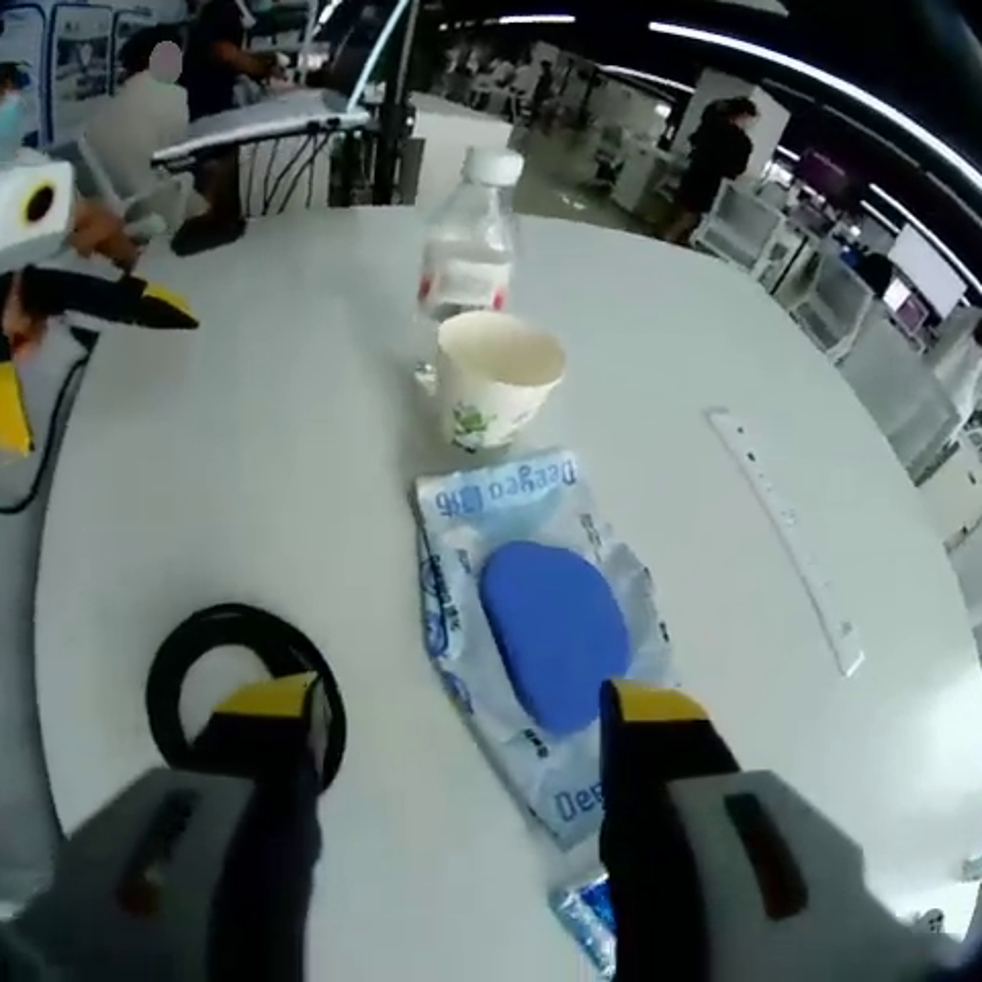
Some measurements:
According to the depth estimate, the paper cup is 243 mm from the camera.
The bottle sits 211 mm from the camera.
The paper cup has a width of 68 mm.
